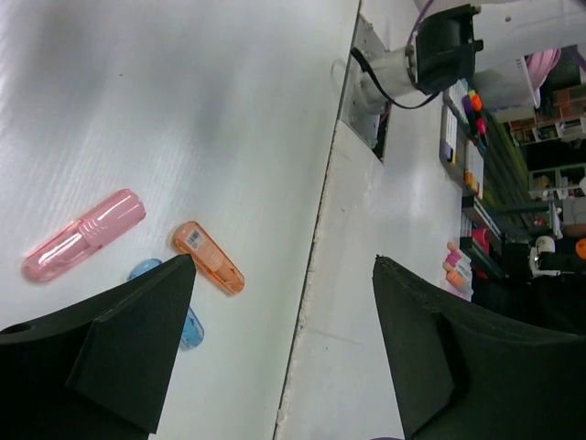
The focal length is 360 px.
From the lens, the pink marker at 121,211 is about 26 cm away.
